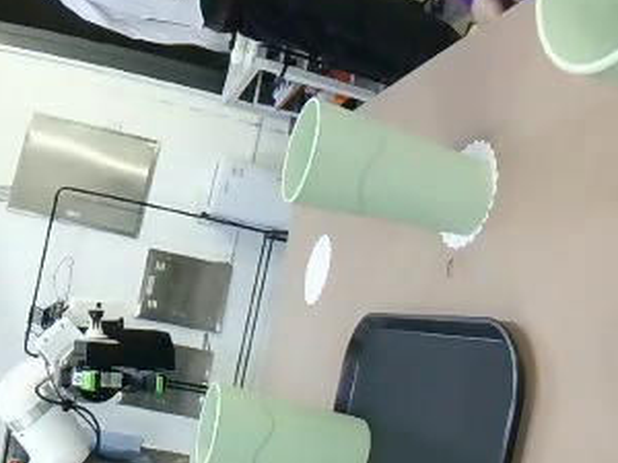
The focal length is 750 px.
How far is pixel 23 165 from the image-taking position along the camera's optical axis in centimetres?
417.5

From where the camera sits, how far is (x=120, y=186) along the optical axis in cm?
427.0

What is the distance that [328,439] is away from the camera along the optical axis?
0.689 metres

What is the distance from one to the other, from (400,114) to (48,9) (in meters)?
4.185

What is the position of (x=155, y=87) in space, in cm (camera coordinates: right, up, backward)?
(-90.9, 88.3, -439.9)

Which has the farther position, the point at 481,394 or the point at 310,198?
the point at 310,198

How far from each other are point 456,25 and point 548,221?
254.1 centimetres

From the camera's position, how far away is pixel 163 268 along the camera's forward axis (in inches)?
167.86

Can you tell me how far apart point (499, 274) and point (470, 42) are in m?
0.263

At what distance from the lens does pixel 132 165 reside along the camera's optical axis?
430.1cm

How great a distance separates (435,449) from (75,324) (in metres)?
0.618

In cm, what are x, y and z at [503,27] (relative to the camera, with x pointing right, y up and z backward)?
(17.6, 18.7, -64.9)

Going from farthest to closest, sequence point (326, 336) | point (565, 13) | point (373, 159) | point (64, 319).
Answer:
point (64, 319), point (326, 336), point (373, 159), point (565, 13)

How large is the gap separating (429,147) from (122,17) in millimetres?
2192

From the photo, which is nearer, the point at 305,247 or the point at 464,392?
the point at 464,392

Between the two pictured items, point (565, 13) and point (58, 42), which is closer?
point (565, 13)

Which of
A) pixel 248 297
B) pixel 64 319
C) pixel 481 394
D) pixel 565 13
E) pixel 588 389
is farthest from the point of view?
pixel 248 297

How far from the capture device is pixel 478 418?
0.526m

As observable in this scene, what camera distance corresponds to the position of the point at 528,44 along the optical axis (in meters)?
0.598

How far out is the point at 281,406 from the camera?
0.692m

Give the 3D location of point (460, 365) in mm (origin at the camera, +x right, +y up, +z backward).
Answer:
(121, -104, -577)

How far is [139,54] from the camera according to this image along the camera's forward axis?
445.7cm

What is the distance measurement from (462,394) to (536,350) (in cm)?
9.3
